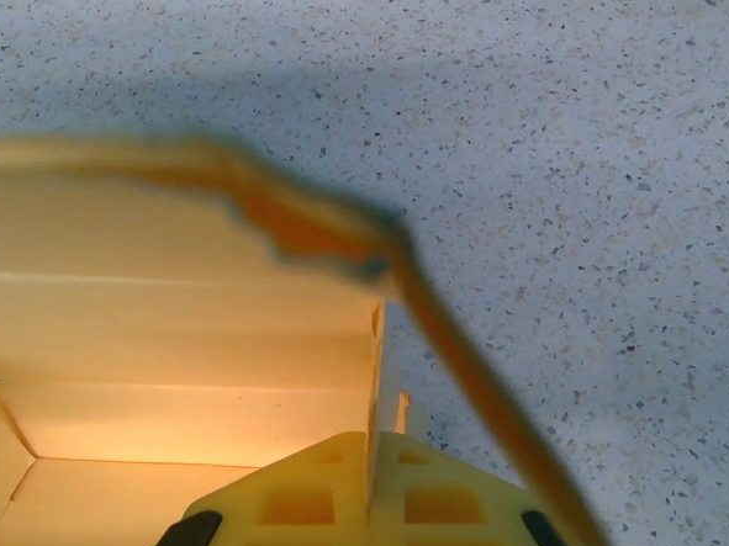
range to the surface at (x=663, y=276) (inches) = 7
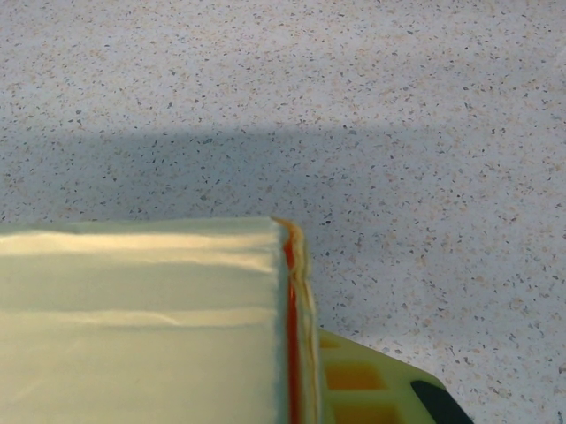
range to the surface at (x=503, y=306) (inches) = 7
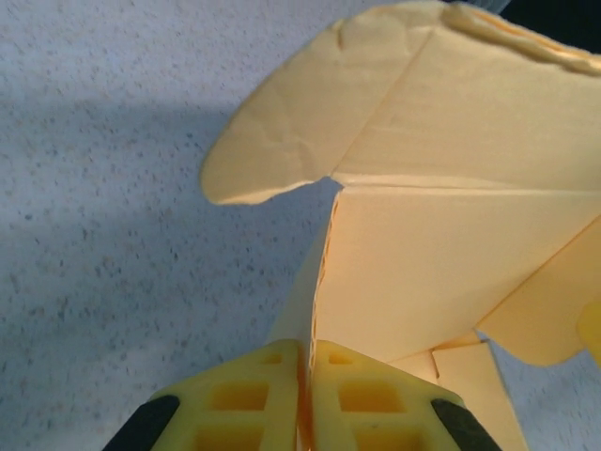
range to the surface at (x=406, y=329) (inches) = 6
